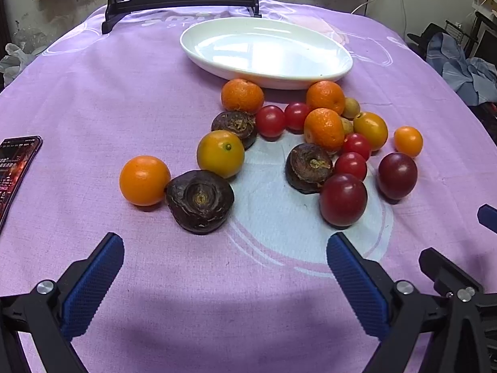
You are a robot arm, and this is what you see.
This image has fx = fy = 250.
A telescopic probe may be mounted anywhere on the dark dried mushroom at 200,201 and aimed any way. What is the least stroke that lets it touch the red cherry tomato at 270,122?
3.0 inches
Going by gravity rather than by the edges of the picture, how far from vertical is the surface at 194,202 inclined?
74°
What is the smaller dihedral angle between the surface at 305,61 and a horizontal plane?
2°
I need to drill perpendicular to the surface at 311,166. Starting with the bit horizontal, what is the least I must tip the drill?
76°
